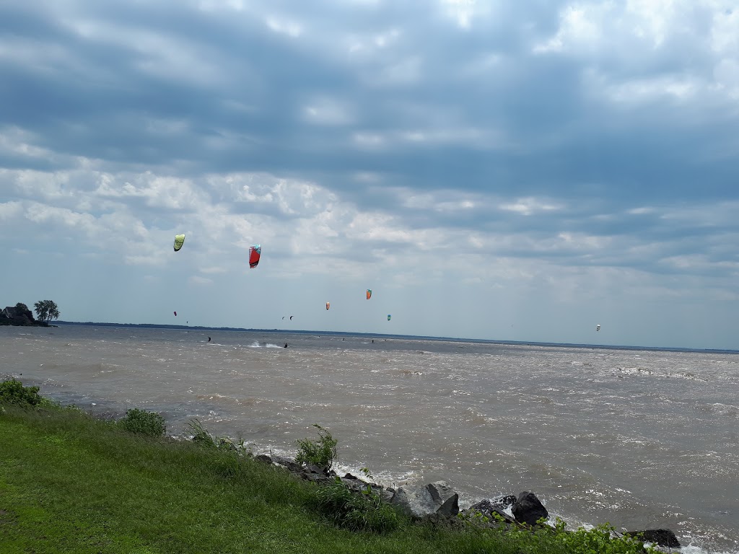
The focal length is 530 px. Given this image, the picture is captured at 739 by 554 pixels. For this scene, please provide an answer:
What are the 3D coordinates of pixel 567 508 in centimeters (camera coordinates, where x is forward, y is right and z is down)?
(1228, 463, 542)

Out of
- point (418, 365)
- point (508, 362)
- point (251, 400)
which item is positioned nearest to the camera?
point (251, 400)

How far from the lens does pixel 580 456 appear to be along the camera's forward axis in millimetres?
17109

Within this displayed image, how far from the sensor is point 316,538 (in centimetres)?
723

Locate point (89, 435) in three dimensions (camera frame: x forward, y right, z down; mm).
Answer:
(11234, -5973, 3383)

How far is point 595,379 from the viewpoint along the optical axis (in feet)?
157

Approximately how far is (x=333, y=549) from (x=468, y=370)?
159ft

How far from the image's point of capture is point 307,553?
6.67m

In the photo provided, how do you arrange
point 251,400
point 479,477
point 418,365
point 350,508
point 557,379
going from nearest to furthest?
point 350,508 < point 479,477 < point 251,400 < point 557,379 < point 418,365

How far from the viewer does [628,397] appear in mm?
34156

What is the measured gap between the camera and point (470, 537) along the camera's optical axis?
23.8 feet

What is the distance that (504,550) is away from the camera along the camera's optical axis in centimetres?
686

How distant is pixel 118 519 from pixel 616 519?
34.0ft

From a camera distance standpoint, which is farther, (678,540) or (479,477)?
(479,477)

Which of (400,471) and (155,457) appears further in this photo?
(400,471)

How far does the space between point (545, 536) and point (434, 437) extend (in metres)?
11.9

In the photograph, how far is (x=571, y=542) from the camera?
671cm

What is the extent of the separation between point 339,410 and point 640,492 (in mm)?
12903

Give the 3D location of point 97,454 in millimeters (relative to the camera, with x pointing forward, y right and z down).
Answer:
(9961, -5159, 3369)

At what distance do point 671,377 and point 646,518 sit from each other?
49.0m

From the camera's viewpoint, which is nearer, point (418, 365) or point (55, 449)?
point (55, 449)

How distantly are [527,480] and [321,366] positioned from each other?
36.2 metres

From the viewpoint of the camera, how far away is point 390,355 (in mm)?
77938
